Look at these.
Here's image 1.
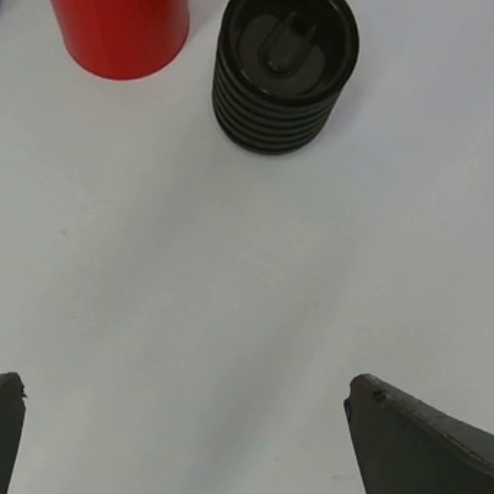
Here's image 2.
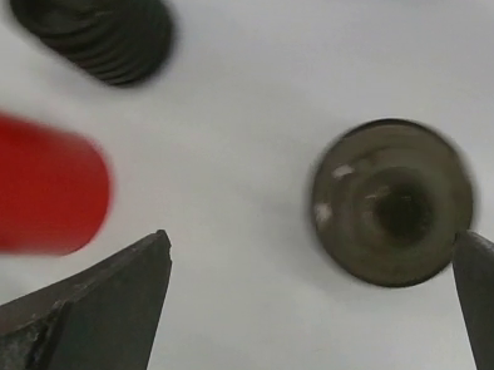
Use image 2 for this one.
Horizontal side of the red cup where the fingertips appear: right
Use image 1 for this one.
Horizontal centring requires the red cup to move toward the right.
